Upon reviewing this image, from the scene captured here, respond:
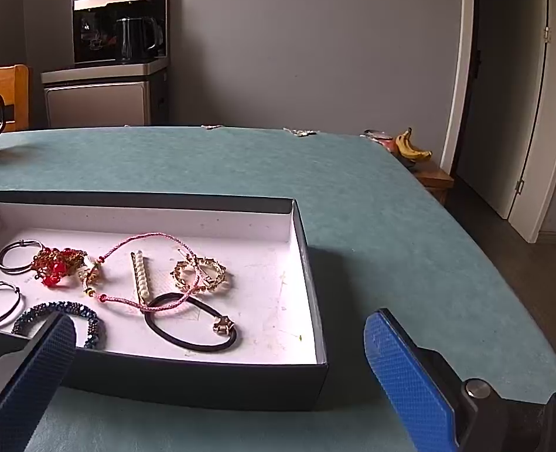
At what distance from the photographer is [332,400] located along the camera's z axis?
0.601 feet

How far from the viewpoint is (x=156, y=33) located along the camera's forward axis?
1197 mm

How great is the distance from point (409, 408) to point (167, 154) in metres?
0.47

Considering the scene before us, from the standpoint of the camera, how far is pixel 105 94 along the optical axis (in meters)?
1.03

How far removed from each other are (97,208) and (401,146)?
1.13m

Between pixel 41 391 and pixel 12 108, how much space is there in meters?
0.87

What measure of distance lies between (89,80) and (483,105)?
2.36 metres

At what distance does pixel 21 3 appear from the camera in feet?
3.54

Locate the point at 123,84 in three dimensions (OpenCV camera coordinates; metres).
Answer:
(-0.487, -0.462, 1.029)

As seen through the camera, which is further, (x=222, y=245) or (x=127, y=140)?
(x=127, y=140)

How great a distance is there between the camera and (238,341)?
21.2cm

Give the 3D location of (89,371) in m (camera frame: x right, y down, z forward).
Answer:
(-0.091, 0.074, 0.151)

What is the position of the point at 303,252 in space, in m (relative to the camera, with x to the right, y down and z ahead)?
(0.017, 0.018, 0.238)

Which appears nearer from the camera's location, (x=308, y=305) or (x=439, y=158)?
(x=308, y=305)

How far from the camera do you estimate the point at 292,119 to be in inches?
58.81

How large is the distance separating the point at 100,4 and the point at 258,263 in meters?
1.29

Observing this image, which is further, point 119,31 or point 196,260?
point 119,31

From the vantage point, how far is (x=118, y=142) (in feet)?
1.75

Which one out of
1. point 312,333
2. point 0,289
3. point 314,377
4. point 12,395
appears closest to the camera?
point 12,395

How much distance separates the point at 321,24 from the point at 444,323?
1.38 metres

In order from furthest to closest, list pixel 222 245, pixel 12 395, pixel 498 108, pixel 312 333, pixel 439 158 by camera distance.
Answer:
1. pixel 498 108
2. pixel 439 158
3. pixel 222 245
4. pixel 312 333
5. pixel 12 395

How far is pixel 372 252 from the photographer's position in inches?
12.45

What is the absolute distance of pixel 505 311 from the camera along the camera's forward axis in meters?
0.25
